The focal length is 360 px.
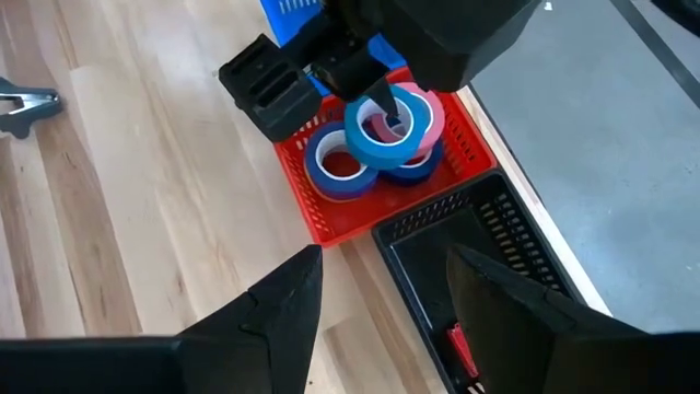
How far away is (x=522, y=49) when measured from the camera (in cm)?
138.1

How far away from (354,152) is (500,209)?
0.415ft

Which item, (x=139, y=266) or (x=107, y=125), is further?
(x=107, y=125)

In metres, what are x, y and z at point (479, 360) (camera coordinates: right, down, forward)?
(0.030, 0.040, 0.085)

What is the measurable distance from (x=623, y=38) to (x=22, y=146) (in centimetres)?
186.3

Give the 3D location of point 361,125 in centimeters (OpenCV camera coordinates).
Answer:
(0.4, -5.6, 27.5)

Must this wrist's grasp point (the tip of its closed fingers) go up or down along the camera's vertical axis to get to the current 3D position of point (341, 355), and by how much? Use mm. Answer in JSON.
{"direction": "down", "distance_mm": 112}

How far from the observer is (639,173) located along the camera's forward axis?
4.081 ft

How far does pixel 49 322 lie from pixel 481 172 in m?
0.379

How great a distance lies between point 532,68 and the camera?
1358 mm

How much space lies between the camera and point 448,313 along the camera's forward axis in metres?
0.294

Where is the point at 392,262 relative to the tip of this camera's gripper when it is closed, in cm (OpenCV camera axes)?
(1.5, 2.9, 14.8)

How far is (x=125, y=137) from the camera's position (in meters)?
0.342

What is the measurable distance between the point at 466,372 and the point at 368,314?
0.089 metres

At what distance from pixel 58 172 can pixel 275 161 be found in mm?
207

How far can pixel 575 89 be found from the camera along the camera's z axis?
1.335 metres

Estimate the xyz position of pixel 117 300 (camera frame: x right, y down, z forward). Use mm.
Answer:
(-207, 89, 301)

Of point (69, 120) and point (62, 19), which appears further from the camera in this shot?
point (62, 19)

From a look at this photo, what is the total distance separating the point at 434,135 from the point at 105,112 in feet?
1.063

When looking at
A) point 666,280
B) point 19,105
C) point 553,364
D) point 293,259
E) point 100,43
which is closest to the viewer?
point 553,364

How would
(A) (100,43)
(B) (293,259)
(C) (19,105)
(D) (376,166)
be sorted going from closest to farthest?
(B) (293,259) < (D) (376,166) < (C) (19,105) < (A) (100,43)

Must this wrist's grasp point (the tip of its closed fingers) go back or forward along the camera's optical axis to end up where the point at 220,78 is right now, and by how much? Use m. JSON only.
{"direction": "forward", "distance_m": 0.076}

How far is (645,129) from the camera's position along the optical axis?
4.245ft

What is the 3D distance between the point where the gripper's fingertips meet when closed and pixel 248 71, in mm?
125

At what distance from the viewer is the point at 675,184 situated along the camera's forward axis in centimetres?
123.7

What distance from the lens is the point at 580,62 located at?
1.371 m
